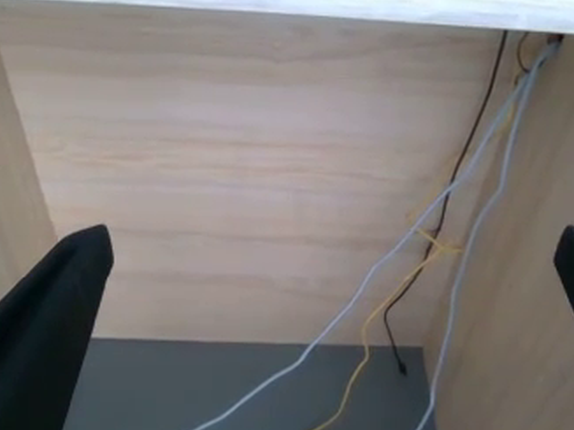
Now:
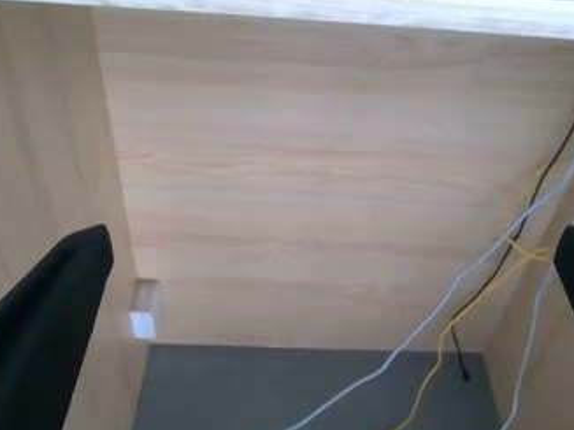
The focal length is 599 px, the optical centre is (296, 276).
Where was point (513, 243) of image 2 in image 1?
[427, 234]
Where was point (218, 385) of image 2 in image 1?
[152, 378]
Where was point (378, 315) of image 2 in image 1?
[311, 308]
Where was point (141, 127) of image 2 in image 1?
[49, 119]
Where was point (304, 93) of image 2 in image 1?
[207, 85]
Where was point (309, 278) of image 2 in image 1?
[237, 271]
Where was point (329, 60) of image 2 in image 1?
[227, 51]
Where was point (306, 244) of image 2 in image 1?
[229, 237]
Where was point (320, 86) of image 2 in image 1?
[222, 78]
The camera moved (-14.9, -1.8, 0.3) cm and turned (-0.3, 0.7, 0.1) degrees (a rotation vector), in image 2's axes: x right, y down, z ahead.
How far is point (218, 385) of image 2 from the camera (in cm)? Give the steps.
Same point in image 1: (152, 378)
Lens distortion: small
Corrected for the turn = (152, 378) rotated by (0.3, -0.7, -0.1) degrees = (145, 375)
Parallax in x = 145 - 218 = -73 px
Pixels from centre = 145 - 296 = -151 px
Depth = (focal length · move right - pixels from centre · move ahead) / parallax = (599 · (-14.9) - (-151) · 0.3) / (-73) = (-8925.1 - (-45.3)) / (-73) = -8879.8 / (-73) = 121.6 cm
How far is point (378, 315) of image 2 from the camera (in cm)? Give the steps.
Same point in image 1: (311, 308)
Lens distortion: small
Corrected for the turn = (311, 308) rotated by (0.3, -0.7, -0.1) degrees = (304, 305)
Parallax in x = 304 - 378 = -74 px
Pixels from centre = 304 - 296 = 8 px
Depth = (focal length · move right - pixels from centre · move ahead) / parallax = (599 · (-14.9) - 8 · 0.3) / (-74) = (-8925.1 - 2.4) / (-74) = -8927.5 / (-74) = 120.6 cm
